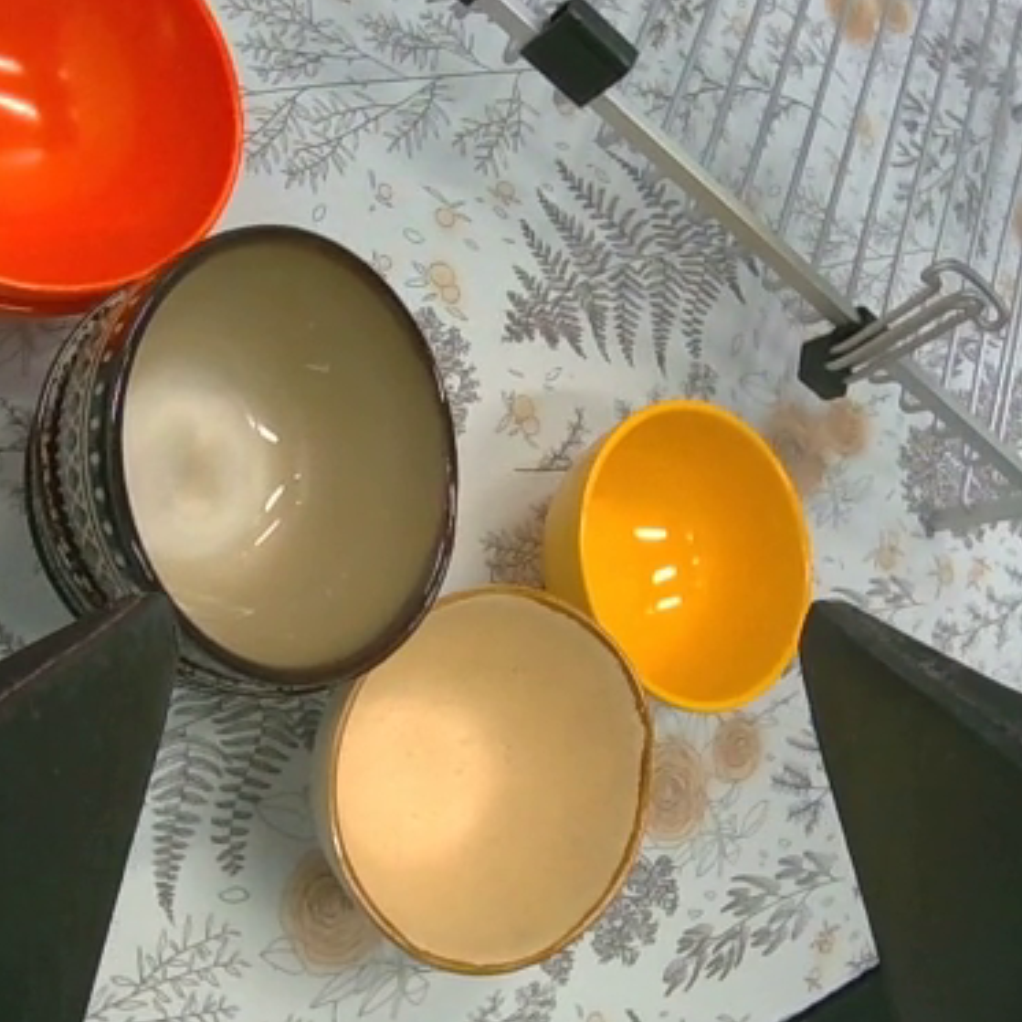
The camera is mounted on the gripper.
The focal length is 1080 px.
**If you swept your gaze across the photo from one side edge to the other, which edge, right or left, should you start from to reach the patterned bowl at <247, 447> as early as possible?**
left

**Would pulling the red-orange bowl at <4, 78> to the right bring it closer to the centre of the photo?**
yes

